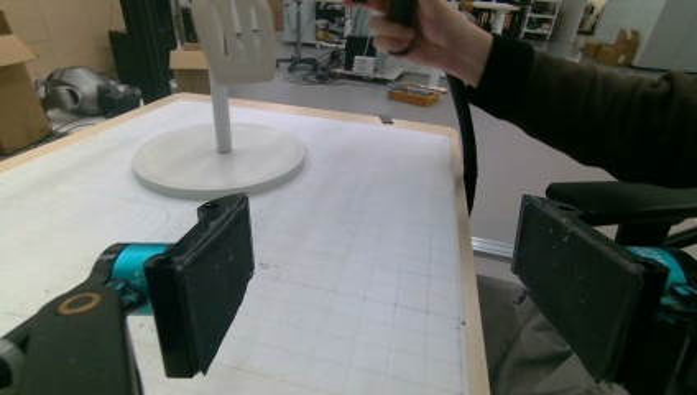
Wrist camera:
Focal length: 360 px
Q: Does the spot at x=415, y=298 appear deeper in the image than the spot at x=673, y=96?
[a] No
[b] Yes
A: a
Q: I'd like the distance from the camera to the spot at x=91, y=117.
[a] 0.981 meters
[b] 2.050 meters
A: b
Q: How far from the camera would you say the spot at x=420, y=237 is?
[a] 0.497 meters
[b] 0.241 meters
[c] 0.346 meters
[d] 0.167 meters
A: c
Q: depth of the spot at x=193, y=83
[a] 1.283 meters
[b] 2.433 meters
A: b
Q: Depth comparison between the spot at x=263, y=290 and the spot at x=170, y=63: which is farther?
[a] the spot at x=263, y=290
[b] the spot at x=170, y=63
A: b
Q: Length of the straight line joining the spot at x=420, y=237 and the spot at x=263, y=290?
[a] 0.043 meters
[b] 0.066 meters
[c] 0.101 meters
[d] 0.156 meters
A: d
